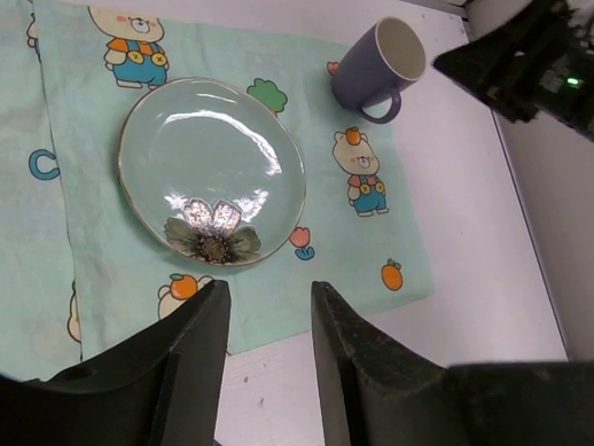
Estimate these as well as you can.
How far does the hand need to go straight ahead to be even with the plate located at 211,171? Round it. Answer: 26 cm ahead.
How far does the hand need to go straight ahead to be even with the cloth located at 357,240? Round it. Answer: 26 cm ahead.
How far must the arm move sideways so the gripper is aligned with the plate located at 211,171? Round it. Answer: Maybe 7 cm to the left.
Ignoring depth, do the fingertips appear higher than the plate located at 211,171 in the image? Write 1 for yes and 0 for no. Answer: 0.
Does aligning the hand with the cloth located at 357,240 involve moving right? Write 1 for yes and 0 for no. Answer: 1
